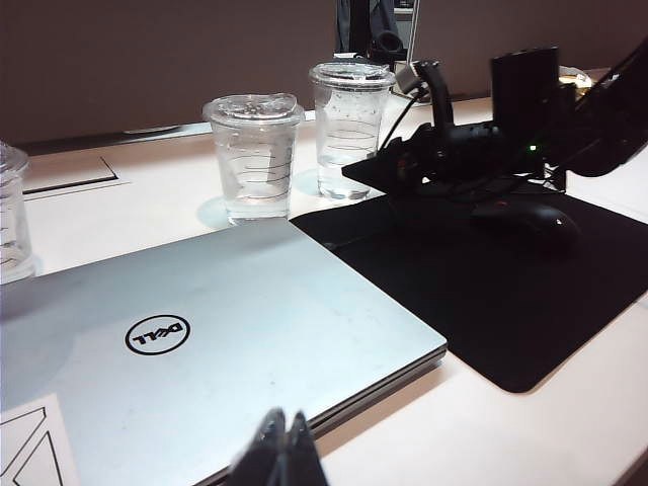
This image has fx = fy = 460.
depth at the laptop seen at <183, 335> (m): 0.31
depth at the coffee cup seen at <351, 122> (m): 0.51
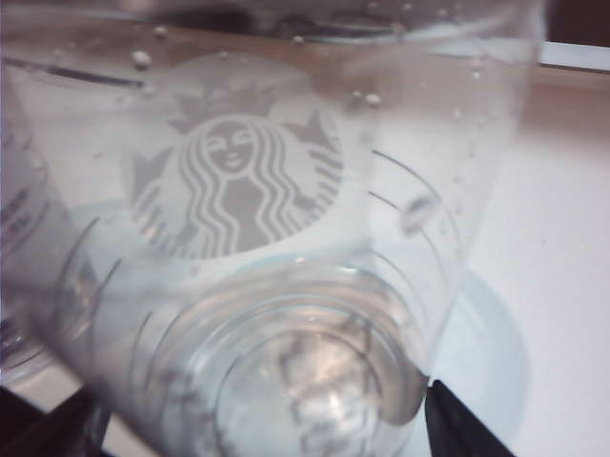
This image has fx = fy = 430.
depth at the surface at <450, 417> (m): 0.09
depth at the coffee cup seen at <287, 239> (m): 0.21
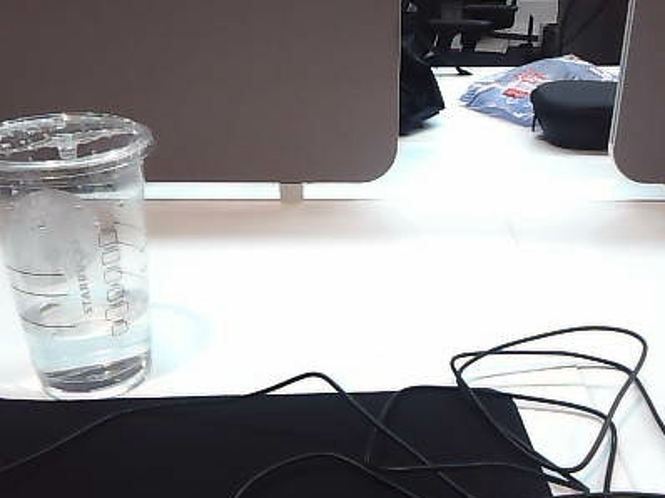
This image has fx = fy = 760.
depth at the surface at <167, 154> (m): 0.73
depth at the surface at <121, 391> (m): 0.44
